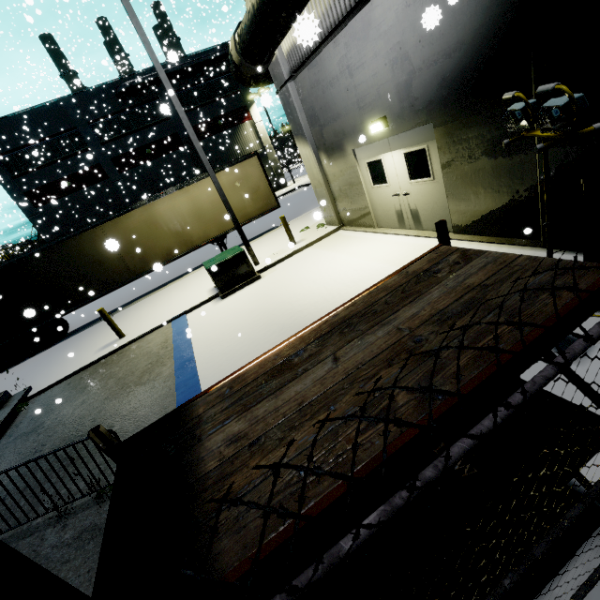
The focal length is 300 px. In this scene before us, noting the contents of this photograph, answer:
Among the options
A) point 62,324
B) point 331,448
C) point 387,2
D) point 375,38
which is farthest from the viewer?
point 62,324

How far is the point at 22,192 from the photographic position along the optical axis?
88.7ft

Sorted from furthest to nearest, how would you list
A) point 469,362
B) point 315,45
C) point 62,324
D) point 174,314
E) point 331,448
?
point 62,324 → point 174,314 → point 315,45 → point 469,362 → point 331,448

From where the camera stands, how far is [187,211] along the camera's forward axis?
13773mm

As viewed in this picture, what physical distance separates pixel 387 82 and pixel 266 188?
29.9 ft

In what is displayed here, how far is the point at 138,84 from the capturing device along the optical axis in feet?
90.1

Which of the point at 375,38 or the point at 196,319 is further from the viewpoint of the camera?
the point at 196,319

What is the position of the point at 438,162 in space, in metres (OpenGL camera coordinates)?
(3.05, 3.03, -6.61)

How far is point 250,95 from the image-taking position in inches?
1235

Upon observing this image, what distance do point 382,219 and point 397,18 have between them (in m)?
4.72

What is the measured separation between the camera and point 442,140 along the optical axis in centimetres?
615

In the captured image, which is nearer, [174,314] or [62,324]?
[174,314]

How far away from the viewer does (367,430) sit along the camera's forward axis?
3.72 ft

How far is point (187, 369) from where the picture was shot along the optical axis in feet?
21.6

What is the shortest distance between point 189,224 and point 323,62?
8774mm

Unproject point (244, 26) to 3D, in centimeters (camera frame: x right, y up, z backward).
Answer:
(-139, 679, -745)

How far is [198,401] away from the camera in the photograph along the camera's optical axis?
1.73 m

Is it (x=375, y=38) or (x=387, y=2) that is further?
(x=375, y=38)

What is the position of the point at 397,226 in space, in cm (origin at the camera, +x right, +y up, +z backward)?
(289, 219, -895)

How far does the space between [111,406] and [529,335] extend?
767cm

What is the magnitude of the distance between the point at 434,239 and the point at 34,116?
3566cm

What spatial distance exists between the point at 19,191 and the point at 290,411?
37.3 m

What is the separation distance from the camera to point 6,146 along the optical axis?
26.0m
